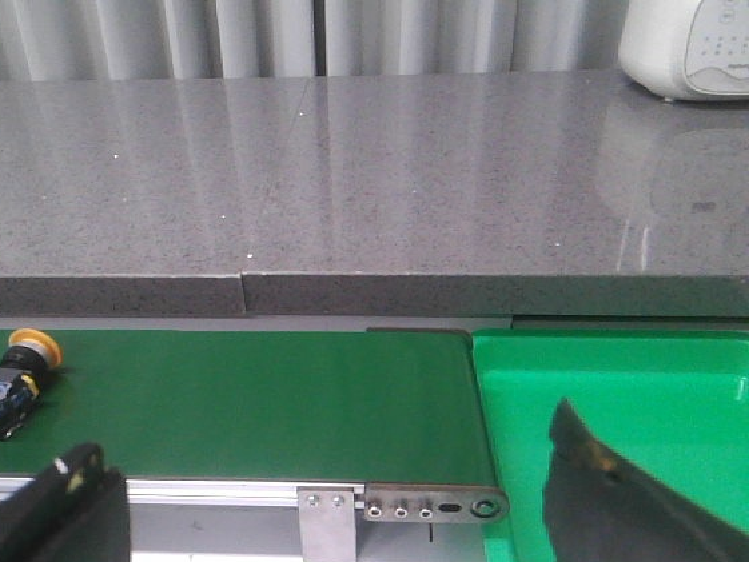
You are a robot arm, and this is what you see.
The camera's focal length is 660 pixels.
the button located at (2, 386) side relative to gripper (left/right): left
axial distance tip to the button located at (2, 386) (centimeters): 27.9
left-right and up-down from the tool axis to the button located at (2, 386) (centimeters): left 20.7 and down 12.7
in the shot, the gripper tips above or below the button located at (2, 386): below
